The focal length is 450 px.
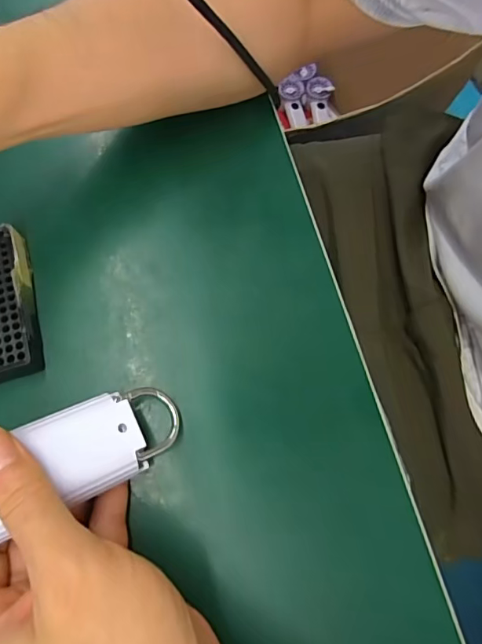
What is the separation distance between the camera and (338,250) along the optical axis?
1.441ft

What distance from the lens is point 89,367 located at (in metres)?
0.252

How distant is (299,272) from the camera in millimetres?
288

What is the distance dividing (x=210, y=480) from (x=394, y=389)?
223 millimetres

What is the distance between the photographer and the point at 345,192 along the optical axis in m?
0.441

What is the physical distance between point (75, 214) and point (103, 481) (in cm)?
16.2

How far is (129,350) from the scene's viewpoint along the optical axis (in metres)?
0.257

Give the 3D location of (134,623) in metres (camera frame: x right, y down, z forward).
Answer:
(-0.037, 0.094, 0.156)

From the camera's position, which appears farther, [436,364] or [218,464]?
[436,364]

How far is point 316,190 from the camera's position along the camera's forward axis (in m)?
0.443

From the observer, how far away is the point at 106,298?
0.262 m

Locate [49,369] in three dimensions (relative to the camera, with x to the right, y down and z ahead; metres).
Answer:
(-0.115, 0.026, 0.250)

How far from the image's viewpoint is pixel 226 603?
23.4 cm

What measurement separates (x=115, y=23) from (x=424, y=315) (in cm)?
31.8

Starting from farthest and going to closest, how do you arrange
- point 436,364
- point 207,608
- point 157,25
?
1. point 436,364
2. point 207,608
3. point 157,25

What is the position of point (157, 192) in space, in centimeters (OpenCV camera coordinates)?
(-5.8, -8.8, 28.0)

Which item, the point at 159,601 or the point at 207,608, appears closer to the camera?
the point at 159,601

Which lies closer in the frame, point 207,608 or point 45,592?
point 45,592

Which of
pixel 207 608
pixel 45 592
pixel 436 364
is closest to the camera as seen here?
pixel 45 592

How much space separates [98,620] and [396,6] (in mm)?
318

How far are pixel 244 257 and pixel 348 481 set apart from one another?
13.2 cm

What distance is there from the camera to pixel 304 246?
0.288m

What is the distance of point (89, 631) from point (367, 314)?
34.2cm
